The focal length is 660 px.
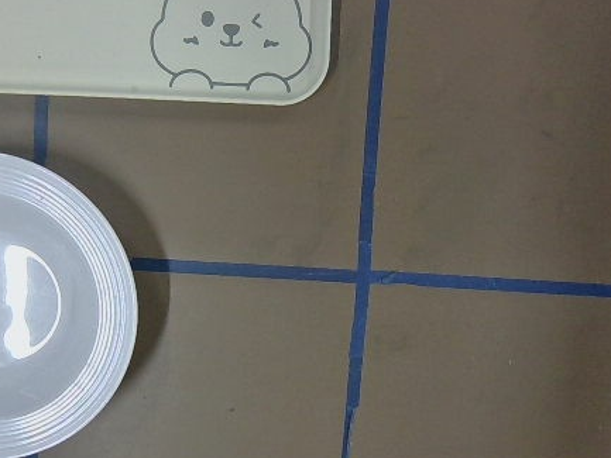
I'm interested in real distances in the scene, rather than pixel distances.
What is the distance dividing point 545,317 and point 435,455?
0.450 ft

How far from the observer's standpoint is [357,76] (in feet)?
1.59

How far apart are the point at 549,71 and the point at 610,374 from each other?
236mm

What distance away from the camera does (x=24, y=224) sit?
0.47 meters

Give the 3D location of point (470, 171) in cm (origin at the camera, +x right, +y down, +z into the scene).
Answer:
(12.3, -4.3, 49.3)

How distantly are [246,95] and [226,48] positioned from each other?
36mm

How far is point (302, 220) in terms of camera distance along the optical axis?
49.2cm

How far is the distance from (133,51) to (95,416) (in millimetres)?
268

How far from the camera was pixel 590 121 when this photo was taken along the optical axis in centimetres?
49.2

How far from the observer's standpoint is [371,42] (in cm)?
48.3

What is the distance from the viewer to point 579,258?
0.50 metres

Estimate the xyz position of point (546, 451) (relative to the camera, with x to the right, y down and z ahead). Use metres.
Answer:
(0.189, 0.175, 0.511)

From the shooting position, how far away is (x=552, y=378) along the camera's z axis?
50.7 centimetres

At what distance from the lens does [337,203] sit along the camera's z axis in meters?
0.49

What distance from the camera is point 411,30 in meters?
0.48

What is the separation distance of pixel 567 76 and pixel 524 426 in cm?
26.8

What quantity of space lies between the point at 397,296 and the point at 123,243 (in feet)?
0.69

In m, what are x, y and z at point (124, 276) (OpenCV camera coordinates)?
(-0.127, 0.034, 0.461)
